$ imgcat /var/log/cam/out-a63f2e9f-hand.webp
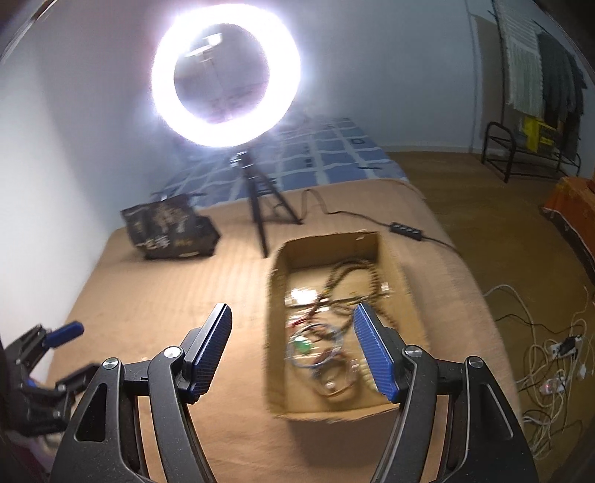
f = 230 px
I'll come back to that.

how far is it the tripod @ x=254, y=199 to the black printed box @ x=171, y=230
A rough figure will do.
It comes to 8 in.
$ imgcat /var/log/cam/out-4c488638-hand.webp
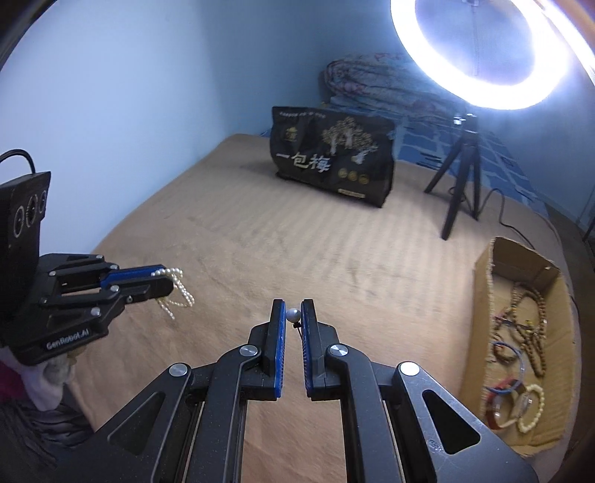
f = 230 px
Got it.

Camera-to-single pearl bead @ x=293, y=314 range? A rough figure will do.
The depth is 5 in.
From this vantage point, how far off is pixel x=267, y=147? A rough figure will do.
Close to 23 in.
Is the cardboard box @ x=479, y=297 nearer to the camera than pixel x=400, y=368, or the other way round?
The nearer one is pixel x=400, y=368.
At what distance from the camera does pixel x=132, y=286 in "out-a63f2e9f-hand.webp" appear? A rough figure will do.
The depth is 18 in.
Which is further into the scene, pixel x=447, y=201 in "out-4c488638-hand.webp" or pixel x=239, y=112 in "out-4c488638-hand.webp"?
Pixel x=239, y=112 in "out-4c488638-hand.webp" is deeper.
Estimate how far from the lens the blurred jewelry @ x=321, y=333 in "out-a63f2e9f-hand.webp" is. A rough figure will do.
Close to 12 in.
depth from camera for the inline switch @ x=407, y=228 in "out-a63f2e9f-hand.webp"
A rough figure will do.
It's about 16 in away.
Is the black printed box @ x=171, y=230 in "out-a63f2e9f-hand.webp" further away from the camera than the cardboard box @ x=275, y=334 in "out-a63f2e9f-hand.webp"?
Yes.
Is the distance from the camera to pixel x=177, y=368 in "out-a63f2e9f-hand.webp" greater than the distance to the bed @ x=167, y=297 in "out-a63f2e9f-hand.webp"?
No.
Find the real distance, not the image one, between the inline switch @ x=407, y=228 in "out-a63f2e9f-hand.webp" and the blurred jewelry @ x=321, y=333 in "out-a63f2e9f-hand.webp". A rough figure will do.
Estimated: 10 in.
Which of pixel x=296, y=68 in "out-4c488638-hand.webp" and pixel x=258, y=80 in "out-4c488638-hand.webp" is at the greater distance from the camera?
The farther one is pixel x=296, y=68 in "out-4c488638-hand.webp".
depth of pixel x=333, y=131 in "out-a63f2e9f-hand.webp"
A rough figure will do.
Maybe 43 in.
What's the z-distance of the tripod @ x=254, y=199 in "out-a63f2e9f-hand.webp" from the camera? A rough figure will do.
Close to 16 in.
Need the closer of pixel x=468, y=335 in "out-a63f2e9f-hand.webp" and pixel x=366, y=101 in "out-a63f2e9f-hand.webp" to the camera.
It looks like pixel x=468, y=335 in "out-a63f2e9f-hand.webp" is nearer.
